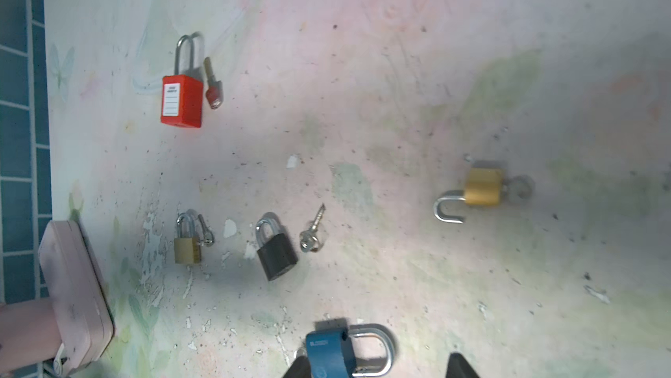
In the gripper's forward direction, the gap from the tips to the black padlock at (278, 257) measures 12.7 centimeters.
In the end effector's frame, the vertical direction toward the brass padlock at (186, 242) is down.
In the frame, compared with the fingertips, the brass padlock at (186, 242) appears higher.
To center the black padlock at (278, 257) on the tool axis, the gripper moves 8.0 centimeters to the left and 4.4 centimeters down.
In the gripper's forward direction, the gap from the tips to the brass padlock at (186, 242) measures 18.5 centimeters.
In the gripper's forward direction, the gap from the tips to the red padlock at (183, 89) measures 23.2 centimeters.
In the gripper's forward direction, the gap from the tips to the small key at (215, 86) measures 23.8 centimeters.
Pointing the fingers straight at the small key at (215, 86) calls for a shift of 16.0 centimeters to the left and 7.6 centimeters up.
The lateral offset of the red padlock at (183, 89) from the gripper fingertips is 18.9 centimeters to the left.
